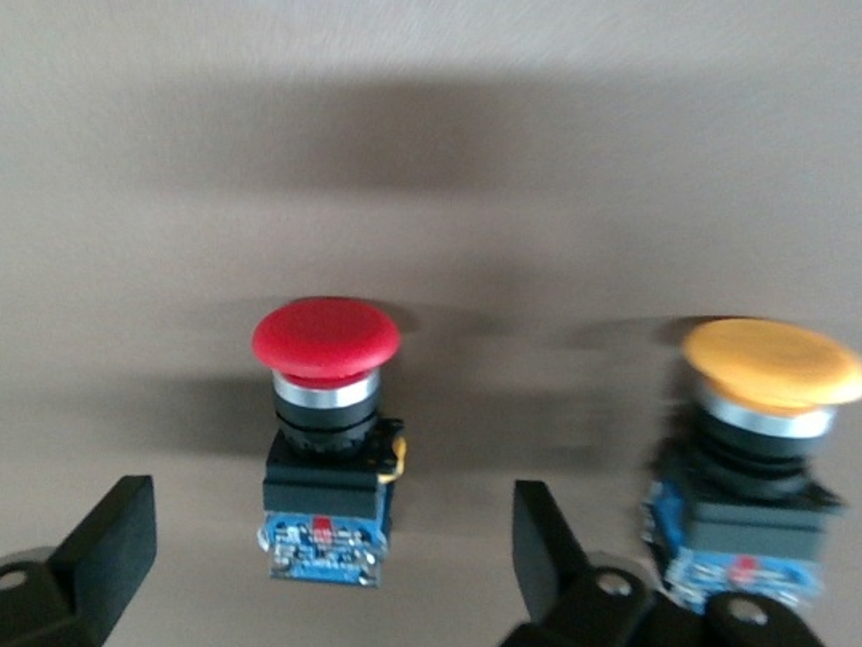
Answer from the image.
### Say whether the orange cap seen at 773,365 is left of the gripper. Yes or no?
no

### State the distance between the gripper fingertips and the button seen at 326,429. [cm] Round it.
2 centimetres

